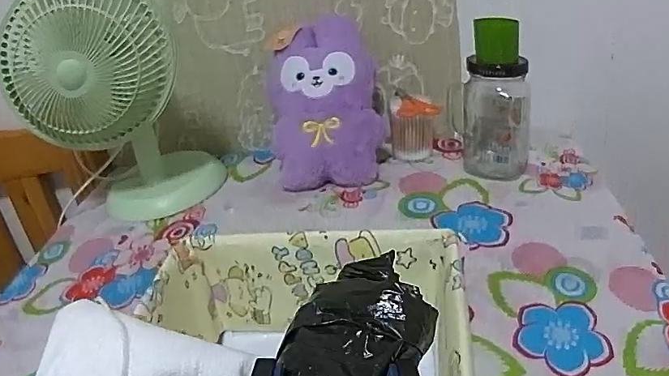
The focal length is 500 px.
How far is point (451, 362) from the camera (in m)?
0.243
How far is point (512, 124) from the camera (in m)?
0.527
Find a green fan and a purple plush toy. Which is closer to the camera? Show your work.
Green fan: pixel (83, 53), depth ≈ 43.4 cm
Purple plush toy: pixel (330, 130), depth ≈ 56.5 cm
Compare the depths: 43.4 < 56.5
Answer: green fan
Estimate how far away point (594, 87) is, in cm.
62.2
